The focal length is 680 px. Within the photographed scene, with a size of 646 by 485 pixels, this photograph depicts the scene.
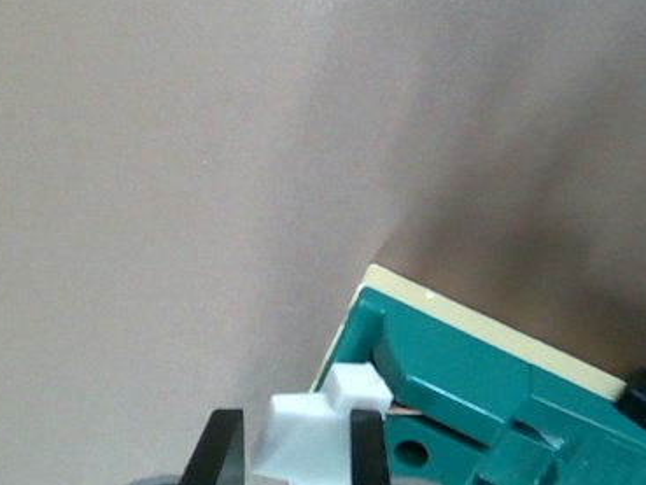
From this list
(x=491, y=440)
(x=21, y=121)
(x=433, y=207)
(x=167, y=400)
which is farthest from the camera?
(x=167, y=400)

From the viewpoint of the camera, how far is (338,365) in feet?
0.574

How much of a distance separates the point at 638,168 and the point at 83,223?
0.171 meters

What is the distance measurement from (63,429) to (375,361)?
143mm

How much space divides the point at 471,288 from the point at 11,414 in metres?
0.183

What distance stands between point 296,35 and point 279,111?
0.022m

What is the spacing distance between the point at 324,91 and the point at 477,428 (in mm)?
99

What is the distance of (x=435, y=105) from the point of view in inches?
7.28

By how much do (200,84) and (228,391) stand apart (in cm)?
10.4

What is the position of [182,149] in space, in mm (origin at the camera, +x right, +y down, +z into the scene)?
(-43, -29, 208)

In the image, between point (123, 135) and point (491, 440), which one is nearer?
point (491, 440)

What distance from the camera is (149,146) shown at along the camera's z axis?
8.29 inches

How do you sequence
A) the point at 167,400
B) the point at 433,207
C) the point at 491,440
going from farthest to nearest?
1. the point at 167,400
2. the point at 433,207
3. the point at 491,440

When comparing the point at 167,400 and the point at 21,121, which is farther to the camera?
the point at 167,400

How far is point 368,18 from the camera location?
18.1 centimetres

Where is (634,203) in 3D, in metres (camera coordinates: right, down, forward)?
(0.085, -0.010, 0.181)

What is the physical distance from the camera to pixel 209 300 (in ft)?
0.738

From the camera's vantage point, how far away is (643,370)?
19.3 cm

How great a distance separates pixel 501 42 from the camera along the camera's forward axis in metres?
0.175

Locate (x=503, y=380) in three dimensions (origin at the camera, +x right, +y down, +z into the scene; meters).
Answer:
(0.047, 0.036, 0.177)

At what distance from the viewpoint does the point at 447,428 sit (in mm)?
171

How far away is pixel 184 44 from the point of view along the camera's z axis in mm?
196

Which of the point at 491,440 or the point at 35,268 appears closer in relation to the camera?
the point at 491,440
